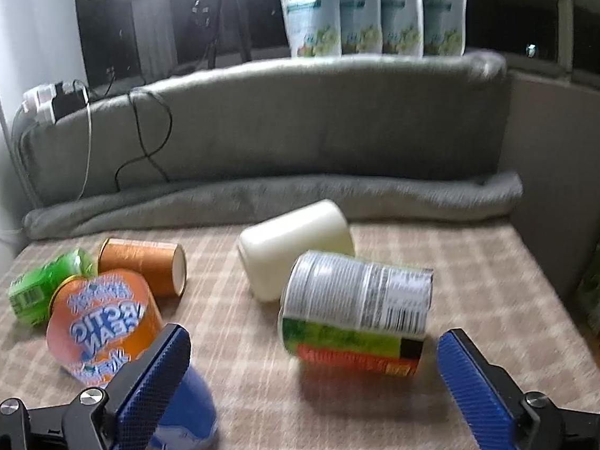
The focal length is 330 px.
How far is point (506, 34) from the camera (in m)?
0.892
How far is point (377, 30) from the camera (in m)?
0.425
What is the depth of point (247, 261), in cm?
27.7
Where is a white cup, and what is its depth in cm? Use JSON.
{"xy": [269, 246], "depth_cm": 27.9}
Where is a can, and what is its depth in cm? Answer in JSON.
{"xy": [160, 262], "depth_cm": 29.9}
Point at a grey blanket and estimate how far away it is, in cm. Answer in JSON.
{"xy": [175, 205], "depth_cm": 42.9}
